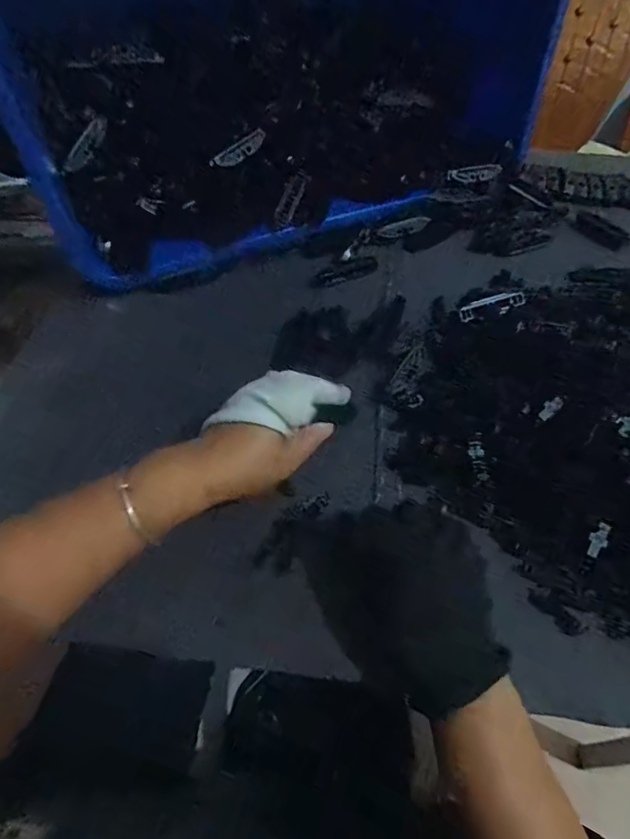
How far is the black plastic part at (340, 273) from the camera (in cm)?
58.2
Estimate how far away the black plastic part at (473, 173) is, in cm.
64.0
